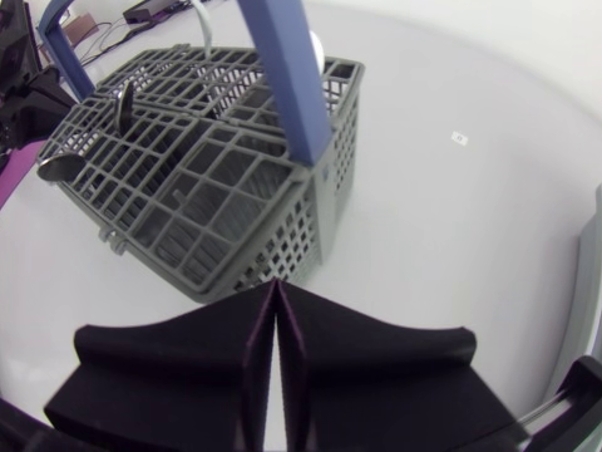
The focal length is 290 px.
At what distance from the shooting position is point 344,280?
0.683 ft

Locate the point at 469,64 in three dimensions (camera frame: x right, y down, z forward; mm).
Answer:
(262, -237, 326)

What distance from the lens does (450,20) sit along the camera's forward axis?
352mm

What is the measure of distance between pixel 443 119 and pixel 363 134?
0.327 ft

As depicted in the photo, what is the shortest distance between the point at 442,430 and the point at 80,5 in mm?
2411

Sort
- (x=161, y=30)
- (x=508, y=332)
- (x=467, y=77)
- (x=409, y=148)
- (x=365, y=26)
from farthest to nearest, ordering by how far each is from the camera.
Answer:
(x=161, y=30) → (x=365, y=26) → (x=467, y=77) → (x=409, y=148) → (x=508, y=332)

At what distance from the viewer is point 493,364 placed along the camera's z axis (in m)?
0.159

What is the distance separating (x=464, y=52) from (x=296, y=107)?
0.434 metres

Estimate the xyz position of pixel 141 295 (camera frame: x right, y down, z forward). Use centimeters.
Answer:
(-13.9, 6.3, 21.9)

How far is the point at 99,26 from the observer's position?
86.1 centimetres

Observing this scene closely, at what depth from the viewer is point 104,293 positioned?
22.2 cm

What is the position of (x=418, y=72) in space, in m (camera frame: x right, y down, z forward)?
(0.162, -0.203, 0.321)

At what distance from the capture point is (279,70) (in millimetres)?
90

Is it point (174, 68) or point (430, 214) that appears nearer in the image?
point (174, 68)

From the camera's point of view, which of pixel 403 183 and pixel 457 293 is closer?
pixel 457 293

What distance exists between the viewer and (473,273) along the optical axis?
195 mm

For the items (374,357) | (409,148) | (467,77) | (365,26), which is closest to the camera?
(374,357)

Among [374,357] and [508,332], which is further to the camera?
[508,332]

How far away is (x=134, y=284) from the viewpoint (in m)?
0.224

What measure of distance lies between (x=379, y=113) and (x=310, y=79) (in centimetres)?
21.5

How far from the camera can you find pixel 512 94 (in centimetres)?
28.8

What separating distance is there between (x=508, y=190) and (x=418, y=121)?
0.121 metres

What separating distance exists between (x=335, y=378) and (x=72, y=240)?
0.350 m
